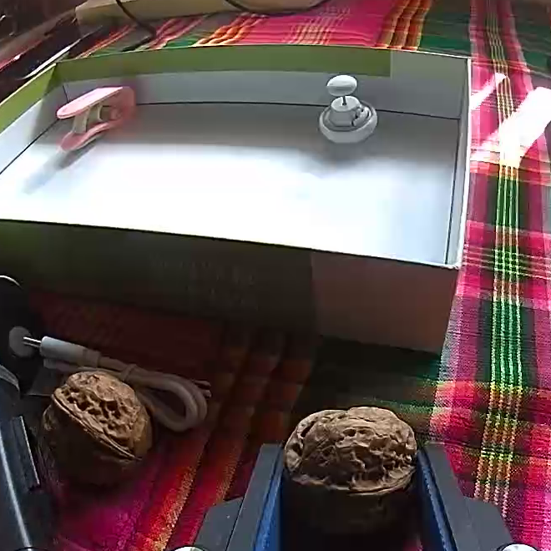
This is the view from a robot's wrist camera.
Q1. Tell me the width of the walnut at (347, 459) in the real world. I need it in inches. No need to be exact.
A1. 1 in

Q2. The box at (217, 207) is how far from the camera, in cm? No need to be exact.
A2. 20 cm

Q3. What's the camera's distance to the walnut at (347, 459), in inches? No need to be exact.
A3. 4 in

